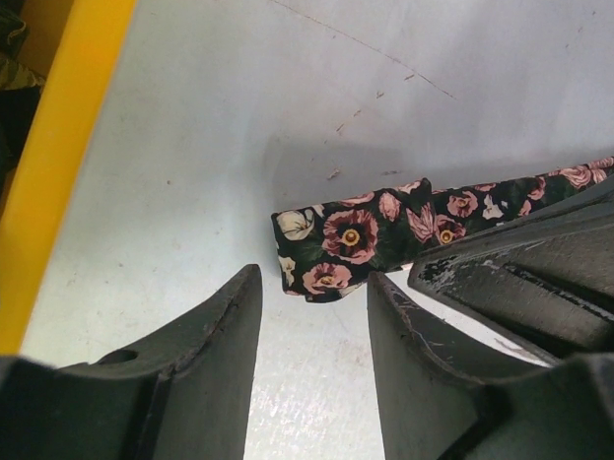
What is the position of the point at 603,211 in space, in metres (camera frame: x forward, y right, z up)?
(0.132, 0.095, 0.006)

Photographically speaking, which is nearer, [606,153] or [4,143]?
[4,143]

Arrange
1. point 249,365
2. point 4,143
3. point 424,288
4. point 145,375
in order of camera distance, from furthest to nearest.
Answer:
point 424,288 → point 249,365 → point 4,143 → point 145,375

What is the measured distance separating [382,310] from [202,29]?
13.0cm

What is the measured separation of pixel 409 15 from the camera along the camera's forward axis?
0.202 meters

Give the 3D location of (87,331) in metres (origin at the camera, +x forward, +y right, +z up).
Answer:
(0.166, -0.085, -0.039)

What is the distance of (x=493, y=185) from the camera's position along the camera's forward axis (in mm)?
223

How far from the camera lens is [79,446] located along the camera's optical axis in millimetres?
46

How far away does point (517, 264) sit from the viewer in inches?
5.75

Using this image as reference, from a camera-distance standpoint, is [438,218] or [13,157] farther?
[438,218]

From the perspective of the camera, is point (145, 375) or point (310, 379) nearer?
point (145, 375)

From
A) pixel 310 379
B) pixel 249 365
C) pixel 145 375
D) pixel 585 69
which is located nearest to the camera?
pixel 145 375

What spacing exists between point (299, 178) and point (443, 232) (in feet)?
0.259

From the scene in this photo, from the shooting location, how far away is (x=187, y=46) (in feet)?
0.544

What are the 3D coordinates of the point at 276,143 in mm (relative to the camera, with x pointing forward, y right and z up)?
(185, -13, 38)

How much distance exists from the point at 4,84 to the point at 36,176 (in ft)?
0.139

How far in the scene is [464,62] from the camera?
21.8 centimetres

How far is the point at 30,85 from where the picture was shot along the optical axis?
12.4cm

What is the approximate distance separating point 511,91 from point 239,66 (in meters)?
0.153

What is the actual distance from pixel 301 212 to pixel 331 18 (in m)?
0.091

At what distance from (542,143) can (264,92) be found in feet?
0.563

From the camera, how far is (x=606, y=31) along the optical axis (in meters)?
0.256

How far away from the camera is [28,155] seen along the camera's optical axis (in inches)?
3.84
